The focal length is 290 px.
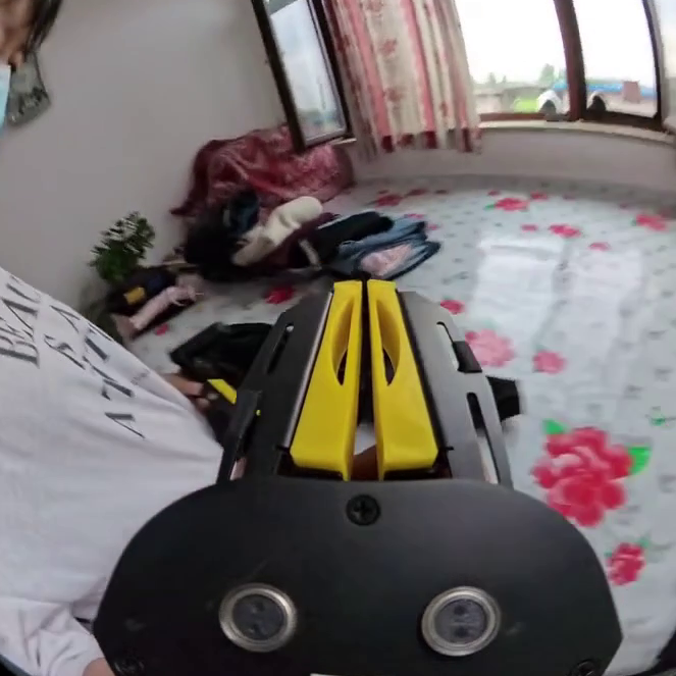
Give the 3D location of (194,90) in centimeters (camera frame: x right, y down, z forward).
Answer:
(-113.3, -180.2, 147.8)

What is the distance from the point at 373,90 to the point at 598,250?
5.764ft

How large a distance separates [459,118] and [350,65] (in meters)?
0.915

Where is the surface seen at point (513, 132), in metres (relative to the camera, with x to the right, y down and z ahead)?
(1.069, -1.198, 1.229)

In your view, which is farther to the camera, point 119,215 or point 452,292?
point 119,215

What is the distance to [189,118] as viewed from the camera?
1.559 m

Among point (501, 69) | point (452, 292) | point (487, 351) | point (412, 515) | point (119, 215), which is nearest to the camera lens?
point (412, 515)

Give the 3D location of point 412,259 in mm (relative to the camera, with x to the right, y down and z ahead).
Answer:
(274, -284, 1003)

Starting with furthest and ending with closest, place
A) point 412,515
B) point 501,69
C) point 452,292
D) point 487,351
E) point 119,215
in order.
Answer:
point 119,215, point 501,69, point 452,292, point 487,351, point 412,515

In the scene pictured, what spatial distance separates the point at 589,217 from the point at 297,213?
1398 mm

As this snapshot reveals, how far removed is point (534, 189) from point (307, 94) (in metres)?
1.845

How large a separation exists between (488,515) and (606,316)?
0.917 metres

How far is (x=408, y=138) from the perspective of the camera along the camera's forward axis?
161.4cm

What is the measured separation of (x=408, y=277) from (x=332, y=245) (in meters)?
0.292

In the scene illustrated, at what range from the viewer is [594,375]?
504mm

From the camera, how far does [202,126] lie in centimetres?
164.7

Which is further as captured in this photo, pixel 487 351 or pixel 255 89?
pixel 255 89

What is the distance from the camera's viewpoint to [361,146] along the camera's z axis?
1.843 metres

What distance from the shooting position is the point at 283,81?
58.66 inches

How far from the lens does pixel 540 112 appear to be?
3.804 feet

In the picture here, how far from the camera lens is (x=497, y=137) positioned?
51.56 inches

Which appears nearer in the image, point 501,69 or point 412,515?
point 412,515

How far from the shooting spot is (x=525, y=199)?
124.2 centimetres
